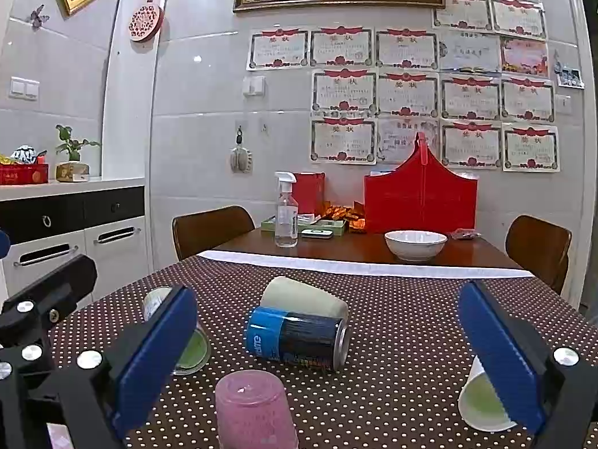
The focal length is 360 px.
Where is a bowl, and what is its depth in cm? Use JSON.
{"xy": [412, 245], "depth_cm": 86.3}
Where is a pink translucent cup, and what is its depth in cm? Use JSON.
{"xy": [257, 434], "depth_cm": 22.0}
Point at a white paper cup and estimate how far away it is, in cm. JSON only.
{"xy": [483, 411], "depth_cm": 27.2}
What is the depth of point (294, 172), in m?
1.40
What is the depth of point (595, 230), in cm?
202.2
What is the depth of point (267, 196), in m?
1.55
